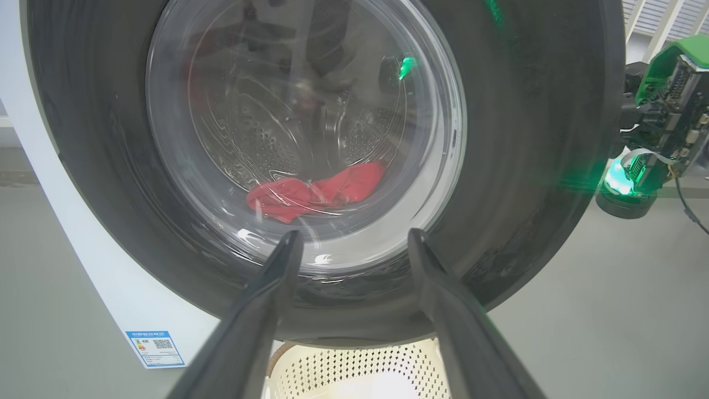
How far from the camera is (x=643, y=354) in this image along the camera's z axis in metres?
0.564

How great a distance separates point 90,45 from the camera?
7.89 inches

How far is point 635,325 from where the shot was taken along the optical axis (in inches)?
24.85

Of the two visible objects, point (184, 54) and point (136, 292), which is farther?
point (136, 292)

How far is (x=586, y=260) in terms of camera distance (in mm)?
833

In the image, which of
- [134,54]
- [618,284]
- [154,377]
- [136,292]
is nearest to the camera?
[134,54]

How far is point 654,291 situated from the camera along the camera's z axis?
728mm

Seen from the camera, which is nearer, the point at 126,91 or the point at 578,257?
the point at 126,91

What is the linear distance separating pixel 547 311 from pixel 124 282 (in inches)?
34.02

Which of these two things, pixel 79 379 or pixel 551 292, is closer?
pixel 79 379

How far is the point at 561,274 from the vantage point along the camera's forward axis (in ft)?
2.555

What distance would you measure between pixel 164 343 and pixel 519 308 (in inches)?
29.76

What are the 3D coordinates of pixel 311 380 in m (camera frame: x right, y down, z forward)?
(-0.073, 0.318, 0.450)

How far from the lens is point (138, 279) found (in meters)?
0.353

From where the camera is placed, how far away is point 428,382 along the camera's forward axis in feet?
1.448

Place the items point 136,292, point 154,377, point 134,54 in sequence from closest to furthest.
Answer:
point 134,54 < point 136,292 < point 154,377

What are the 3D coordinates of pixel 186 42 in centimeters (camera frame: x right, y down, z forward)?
(-15.9, -14.2, 24.8)

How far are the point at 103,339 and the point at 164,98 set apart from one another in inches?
21.60

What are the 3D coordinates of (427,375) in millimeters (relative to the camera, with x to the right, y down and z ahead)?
(122, 303, 443)

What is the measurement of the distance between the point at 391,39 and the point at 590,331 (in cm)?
78.8

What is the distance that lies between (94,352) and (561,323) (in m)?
1.000

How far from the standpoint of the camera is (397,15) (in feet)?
0.836
